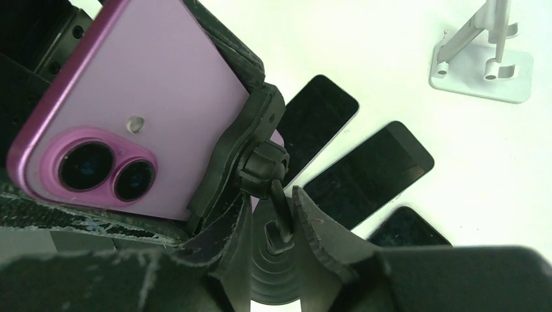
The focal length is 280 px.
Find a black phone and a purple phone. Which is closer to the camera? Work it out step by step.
Black phone: pixel (368, 177), depth ≈ 32.1 cm
Purple phone: pixel (142, 102), depth ≈ 8.8 cm
Comparison: 8.8 < 32.1
Answer: purple phone
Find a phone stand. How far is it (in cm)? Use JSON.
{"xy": [476, 67], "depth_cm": 33.4}
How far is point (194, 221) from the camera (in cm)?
12.2
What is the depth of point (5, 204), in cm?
7.8
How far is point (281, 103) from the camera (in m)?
0.14
